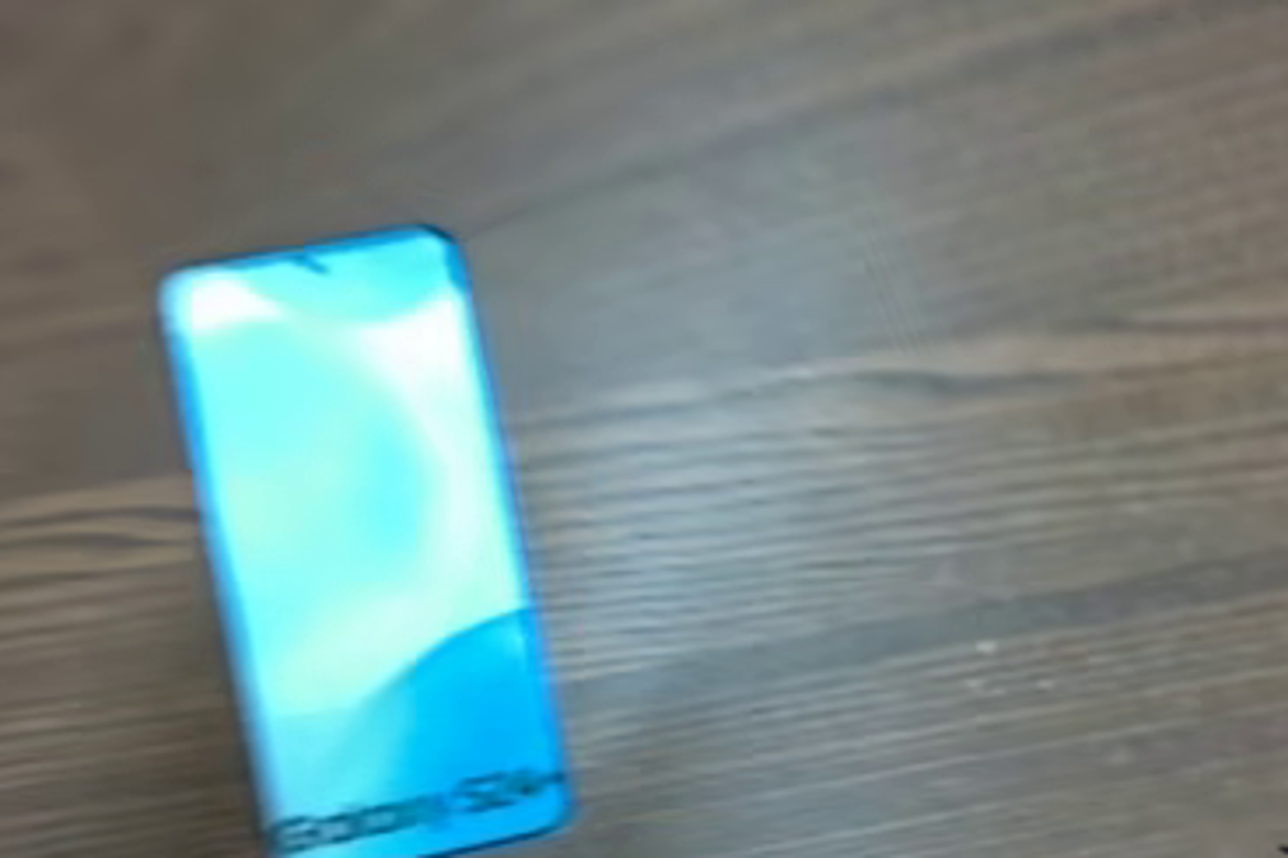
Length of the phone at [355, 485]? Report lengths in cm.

15.5

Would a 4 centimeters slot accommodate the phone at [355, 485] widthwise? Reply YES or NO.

NO

